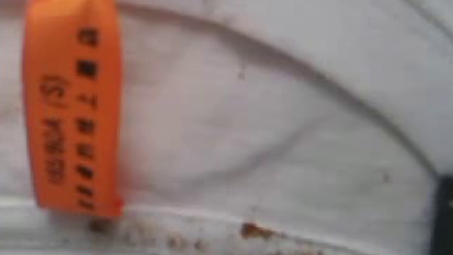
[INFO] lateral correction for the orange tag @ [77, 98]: left
